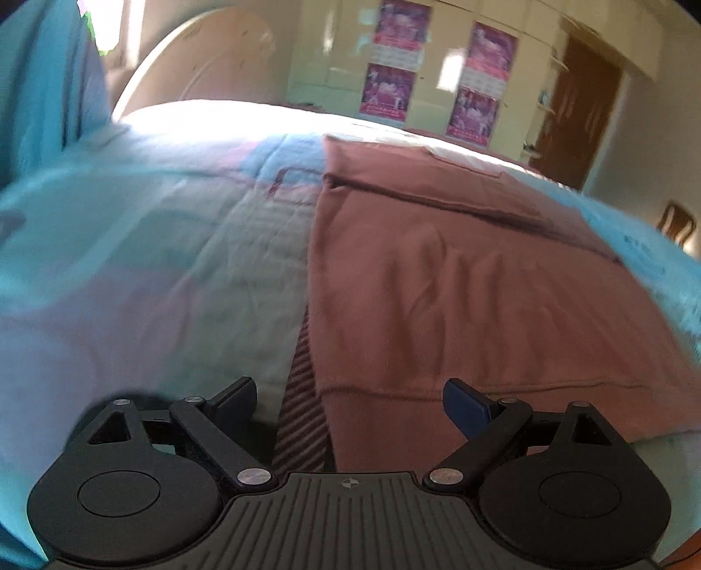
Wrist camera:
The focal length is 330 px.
**Give the depth of the brown door relative to the camera.**
2.36 m

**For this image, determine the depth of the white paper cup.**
no white paper cup visible

**Check whether the camera can see a curved headboard.**
yes

